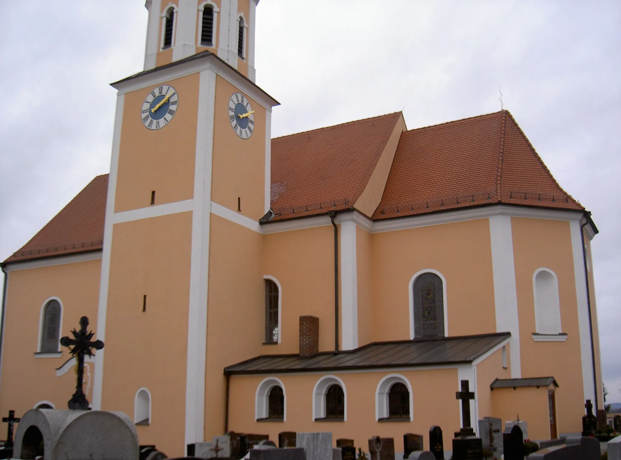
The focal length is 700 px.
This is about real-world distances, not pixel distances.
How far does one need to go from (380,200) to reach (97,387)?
30.4 ft

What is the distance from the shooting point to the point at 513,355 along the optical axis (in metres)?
17.0

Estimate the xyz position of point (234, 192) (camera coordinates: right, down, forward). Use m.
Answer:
(-2.09, -1.02, 19.23)

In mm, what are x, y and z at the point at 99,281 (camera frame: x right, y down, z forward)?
(-6424, 1566, 21408)

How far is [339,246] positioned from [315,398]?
13.7ft

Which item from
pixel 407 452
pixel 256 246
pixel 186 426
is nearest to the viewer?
pixel 407 452

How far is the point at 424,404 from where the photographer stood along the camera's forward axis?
588 inches

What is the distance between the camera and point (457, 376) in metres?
14.7

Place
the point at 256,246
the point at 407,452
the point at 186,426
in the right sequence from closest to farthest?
the point at 407,452 → the point at 186,426 → the point at 256,246

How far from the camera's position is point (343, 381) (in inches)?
635

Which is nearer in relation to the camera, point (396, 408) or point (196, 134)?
point (396, 408)

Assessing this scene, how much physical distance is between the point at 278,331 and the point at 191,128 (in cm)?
600

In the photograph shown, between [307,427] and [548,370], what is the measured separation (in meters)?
6.02

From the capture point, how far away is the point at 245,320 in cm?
1881

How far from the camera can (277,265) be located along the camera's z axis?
19750 millimetres

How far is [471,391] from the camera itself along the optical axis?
14484mm

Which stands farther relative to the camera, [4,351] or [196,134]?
[4,351]

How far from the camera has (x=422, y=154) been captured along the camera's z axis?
70.3 ft

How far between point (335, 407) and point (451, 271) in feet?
15.3

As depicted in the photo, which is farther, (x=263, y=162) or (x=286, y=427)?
(x=263, y=162)

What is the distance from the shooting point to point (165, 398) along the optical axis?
1717cm

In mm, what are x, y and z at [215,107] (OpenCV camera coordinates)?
(-2568, -3330, 19062)

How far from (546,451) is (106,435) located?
653 centimetres
